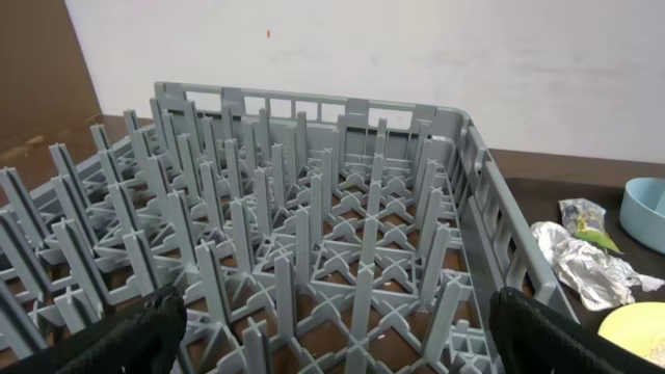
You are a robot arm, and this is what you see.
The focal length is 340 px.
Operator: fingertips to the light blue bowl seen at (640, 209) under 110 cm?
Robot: yes
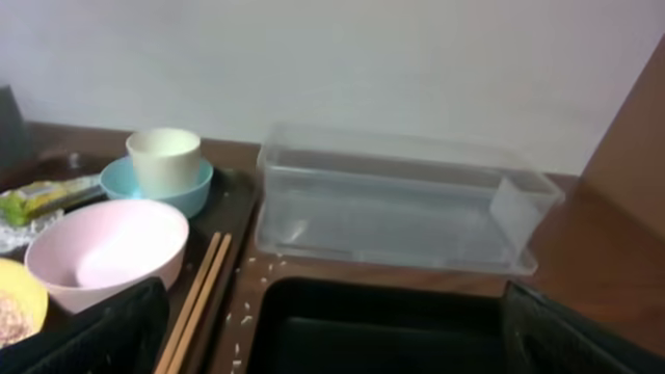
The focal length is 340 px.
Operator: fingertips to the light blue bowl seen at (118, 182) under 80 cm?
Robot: yes
